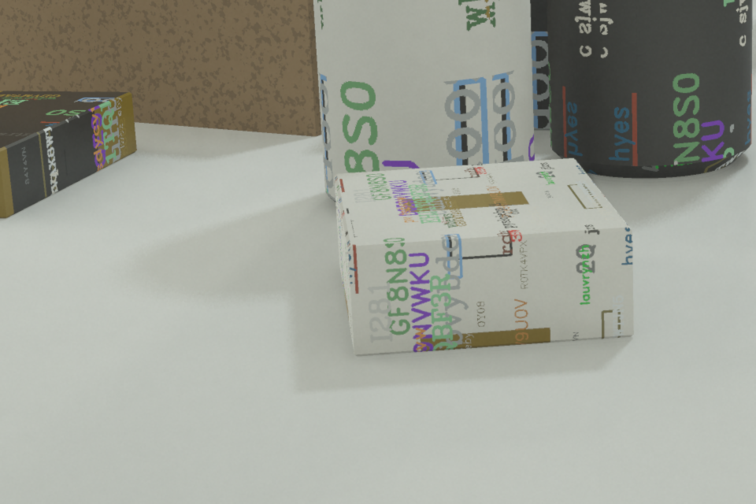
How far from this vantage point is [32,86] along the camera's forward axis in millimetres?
802

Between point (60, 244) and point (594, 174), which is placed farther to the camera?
point (594, 174)

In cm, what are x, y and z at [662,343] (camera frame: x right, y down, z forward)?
(7.4, 2.4, 45.3)

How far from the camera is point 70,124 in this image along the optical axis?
65.9 cm

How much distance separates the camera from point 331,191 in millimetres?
604

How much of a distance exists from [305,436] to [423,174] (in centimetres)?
13.7

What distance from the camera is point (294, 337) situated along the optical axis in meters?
0.47

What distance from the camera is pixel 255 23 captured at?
28.59 inches

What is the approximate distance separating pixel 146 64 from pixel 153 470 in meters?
0.40

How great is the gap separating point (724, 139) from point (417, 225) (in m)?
0.20

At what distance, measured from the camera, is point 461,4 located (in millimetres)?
564

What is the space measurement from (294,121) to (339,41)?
0.499 ft

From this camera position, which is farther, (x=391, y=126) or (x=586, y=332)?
(x=391, y=126)

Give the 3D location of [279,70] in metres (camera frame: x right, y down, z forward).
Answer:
(-0.041, -0.076, 0.726)

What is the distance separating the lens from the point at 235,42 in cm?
73.4

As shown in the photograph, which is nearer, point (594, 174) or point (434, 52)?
point (434, 52)

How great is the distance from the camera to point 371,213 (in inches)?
18.86
